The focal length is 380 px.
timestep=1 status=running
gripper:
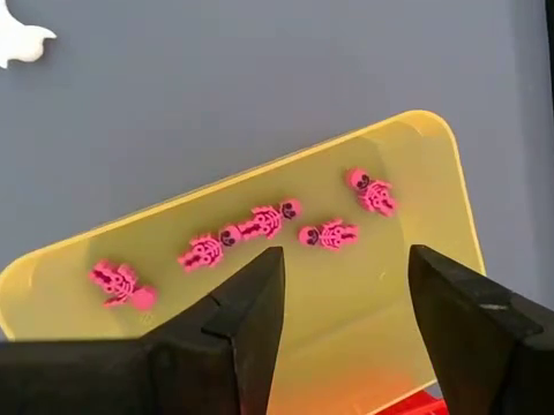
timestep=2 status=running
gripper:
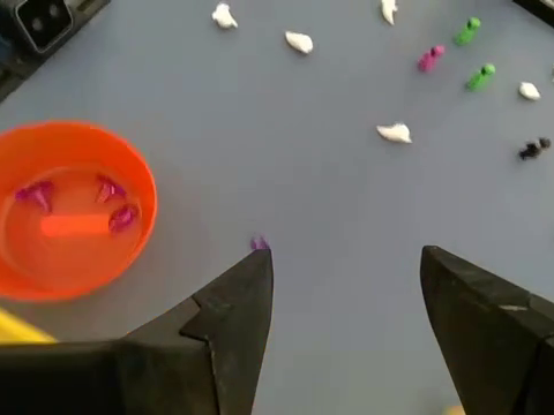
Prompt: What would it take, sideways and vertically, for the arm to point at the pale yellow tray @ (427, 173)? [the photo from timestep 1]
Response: Right by 1.8 in / up by 0.3 in

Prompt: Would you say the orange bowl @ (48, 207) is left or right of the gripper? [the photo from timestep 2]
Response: Left

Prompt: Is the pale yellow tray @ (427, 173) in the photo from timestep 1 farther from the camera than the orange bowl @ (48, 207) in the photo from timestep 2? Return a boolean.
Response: False

